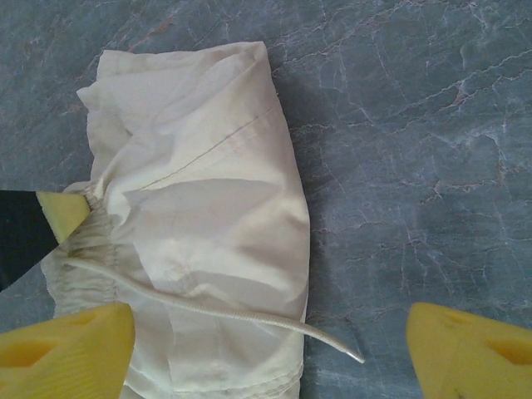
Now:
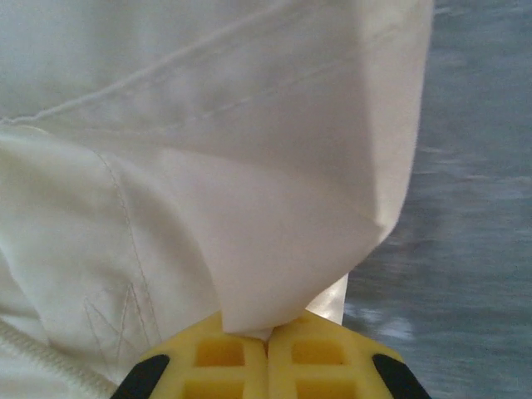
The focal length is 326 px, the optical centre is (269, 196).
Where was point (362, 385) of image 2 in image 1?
on the gripper
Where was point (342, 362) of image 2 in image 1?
on the gripper
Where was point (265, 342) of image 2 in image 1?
on the gripper
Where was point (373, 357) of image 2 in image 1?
on the gripper
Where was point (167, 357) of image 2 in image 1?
on the gripper
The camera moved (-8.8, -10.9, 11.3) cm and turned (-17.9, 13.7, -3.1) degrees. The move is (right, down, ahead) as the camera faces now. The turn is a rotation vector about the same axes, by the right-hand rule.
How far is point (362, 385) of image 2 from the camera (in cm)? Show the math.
In image 1: it moves with the camera, so can't triangulate
Depth ≈ 5.6 cm
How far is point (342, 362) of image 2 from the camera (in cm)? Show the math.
In image 1: it moves with the camera, so can't triangulate
Depth ≈ 6.5 cm
